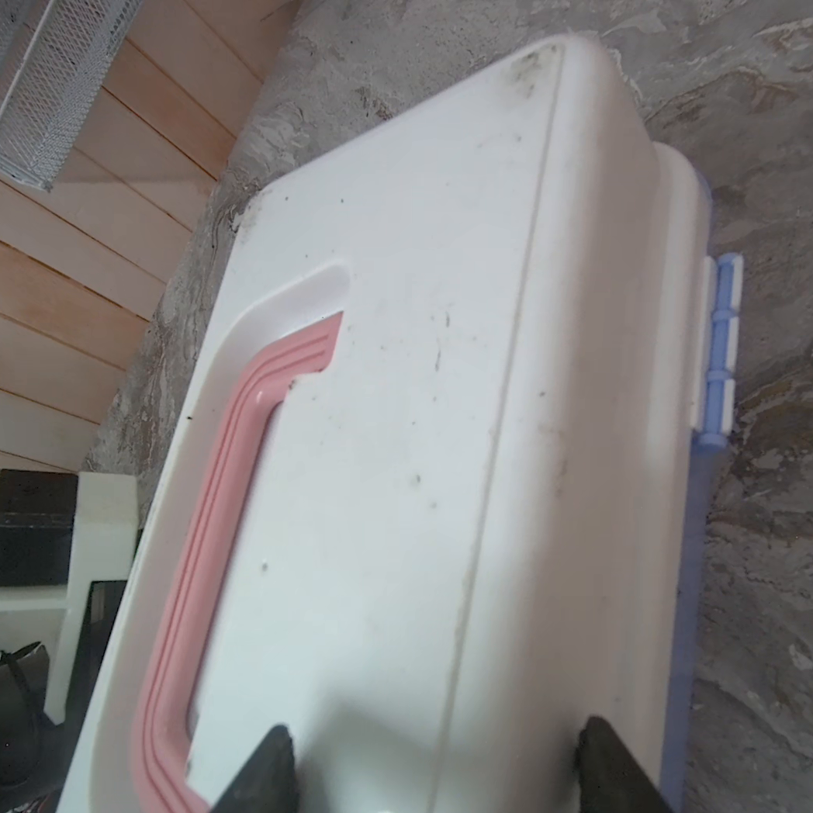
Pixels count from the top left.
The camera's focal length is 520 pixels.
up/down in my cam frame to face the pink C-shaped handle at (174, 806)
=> Down.
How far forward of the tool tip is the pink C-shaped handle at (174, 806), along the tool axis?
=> Approximately 0.5 inches.
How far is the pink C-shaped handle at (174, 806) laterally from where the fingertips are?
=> Left by 2.3 inches.
